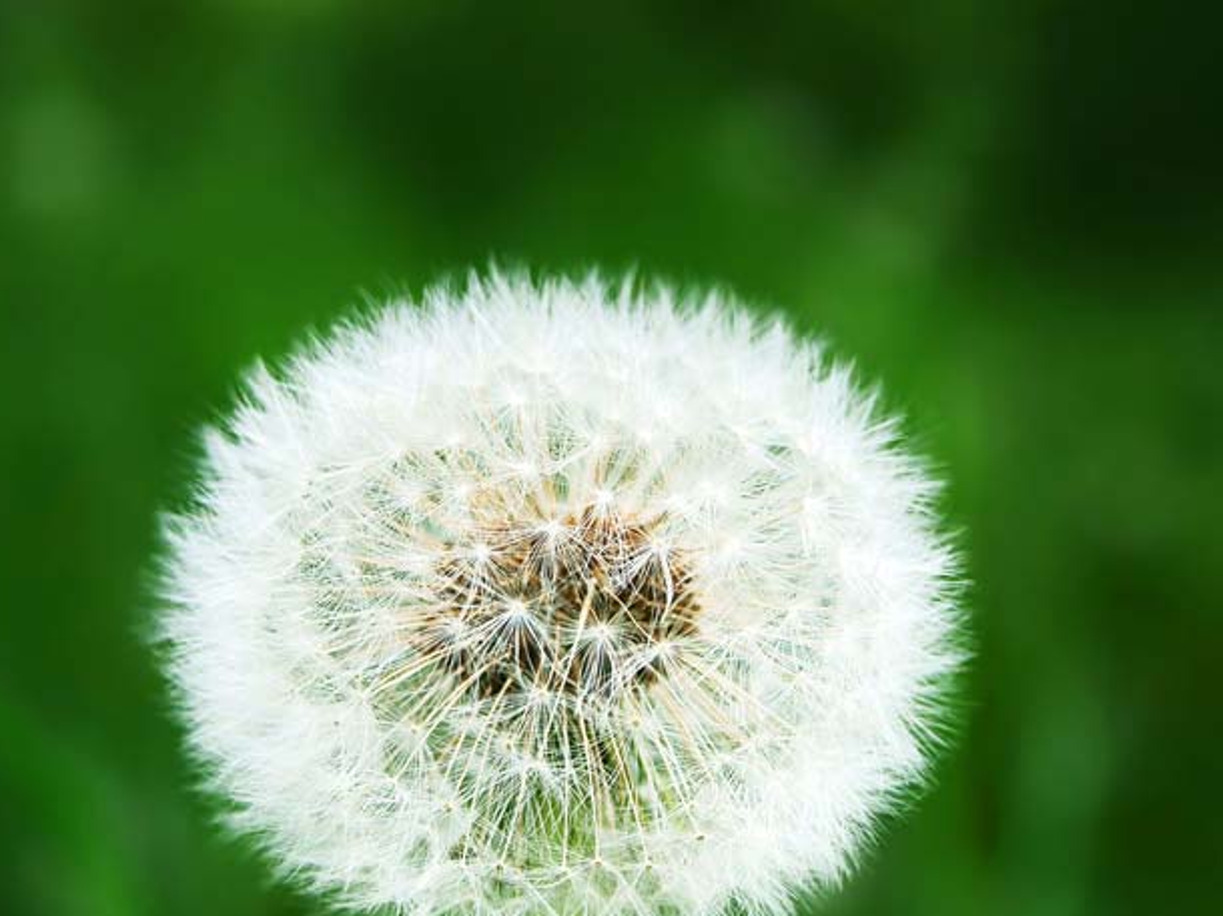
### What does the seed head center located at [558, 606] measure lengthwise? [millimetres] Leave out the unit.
15

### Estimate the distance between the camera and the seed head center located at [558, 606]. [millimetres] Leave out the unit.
171

